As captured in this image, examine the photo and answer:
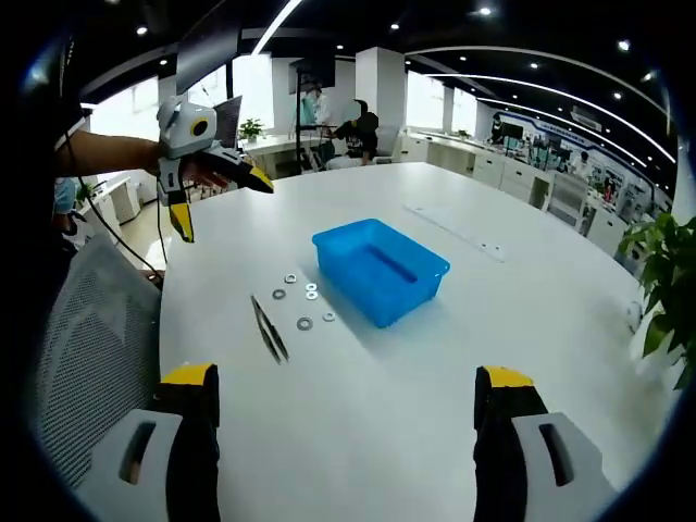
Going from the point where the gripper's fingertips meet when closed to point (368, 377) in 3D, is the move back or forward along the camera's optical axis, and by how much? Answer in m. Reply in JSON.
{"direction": "forward", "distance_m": 0.088}

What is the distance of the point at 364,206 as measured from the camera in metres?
0.567

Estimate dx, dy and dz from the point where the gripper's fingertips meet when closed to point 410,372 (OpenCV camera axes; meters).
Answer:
(0.059, 0.050, 0.091)

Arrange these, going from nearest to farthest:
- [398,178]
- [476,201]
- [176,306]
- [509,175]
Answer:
[176,306] → [476,201] → [398,178] → [509,175]

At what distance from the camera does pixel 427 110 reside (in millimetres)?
4053

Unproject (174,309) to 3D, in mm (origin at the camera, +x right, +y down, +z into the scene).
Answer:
(-265, 65, 268)

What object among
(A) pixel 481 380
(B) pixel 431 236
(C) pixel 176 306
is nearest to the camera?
(A) pixel 481 380

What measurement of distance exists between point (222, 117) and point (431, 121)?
503.4 centimetres

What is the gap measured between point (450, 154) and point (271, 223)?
128.80 inches

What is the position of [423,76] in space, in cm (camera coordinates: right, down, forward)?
(157.7, -408.8, 352.0)

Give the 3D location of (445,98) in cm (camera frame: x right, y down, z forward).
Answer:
(223.5, -395.3, 401.9)

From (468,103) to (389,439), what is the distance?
6.641m

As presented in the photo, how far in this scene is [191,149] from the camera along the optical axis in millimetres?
222

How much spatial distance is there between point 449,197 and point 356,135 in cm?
175.3

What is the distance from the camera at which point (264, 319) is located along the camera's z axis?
0.271m

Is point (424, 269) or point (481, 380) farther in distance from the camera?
point (424, 269)

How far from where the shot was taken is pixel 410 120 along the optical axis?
4.014 m

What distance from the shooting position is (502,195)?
0.773 metres

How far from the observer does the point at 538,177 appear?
5.274ft

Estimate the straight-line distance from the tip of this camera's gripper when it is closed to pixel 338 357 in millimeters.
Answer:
115

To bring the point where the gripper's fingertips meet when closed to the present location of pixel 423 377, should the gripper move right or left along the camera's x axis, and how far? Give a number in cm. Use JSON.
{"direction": "right", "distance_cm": 7.2}

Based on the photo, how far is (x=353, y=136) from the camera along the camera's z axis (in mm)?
2046

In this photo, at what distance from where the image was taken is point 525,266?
14.62 inches

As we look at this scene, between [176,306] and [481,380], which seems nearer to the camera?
[481,380]

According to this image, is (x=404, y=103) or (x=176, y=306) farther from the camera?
(x=404, y=103)

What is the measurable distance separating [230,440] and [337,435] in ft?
0.335

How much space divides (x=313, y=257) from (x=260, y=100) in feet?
12.868
